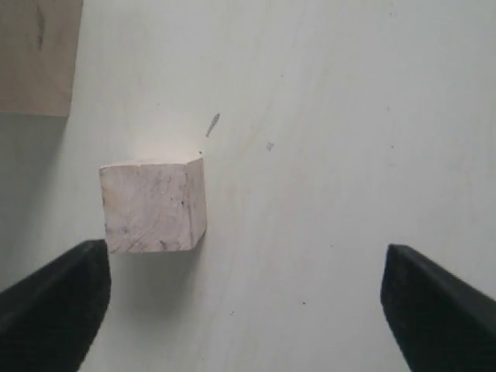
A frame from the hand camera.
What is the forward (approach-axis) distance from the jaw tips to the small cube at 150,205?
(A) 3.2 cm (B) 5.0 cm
(B) 5.0 cm
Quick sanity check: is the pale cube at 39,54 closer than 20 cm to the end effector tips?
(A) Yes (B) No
(A) Yes
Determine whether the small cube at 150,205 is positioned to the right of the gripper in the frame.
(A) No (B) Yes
(A) No
